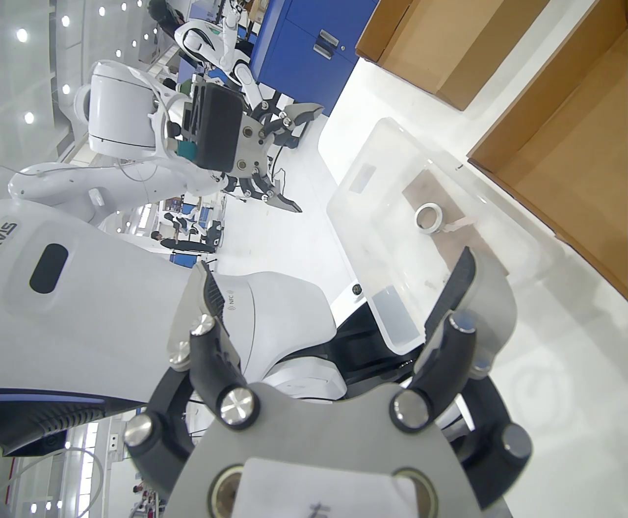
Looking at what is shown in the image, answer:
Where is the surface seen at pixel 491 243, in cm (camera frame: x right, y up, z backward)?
(22.0, 0.5, -30.5)

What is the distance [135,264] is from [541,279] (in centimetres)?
52.4

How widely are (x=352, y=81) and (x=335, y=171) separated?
24.5cm

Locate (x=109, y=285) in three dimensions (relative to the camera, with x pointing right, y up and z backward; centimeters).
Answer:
(-27.6, -4.9, -28.3)

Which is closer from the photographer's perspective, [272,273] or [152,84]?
[152,84]

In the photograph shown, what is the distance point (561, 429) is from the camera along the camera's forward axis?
0.22 m

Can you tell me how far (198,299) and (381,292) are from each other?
309 millimetres

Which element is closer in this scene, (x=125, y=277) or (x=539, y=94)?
(x=539, y=94)

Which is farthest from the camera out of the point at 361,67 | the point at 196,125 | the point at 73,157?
the point at 73,157

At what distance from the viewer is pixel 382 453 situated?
52 millimetres

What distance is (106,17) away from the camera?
3.70 metres

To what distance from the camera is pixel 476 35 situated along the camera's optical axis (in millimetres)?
282

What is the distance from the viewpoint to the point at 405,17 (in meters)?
0.48

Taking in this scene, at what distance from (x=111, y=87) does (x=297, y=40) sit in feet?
4.10

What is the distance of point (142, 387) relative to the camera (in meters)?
0.28

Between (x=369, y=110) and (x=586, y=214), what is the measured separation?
45.2 cm

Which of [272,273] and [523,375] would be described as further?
[272,273]

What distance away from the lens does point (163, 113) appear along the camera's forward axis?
0.809 feet

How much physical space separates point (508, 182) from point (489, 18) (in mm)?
204

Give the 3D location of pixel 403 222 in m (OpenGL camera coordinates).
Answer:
(0.144, 0.044, -0.421)

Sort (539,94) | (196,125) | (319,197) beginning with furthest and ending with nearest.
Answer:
(319,197) → (539,94) → (196,125)

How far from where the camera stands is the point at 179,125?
0.25 meters

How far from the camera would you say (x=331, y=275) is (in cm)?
164.6
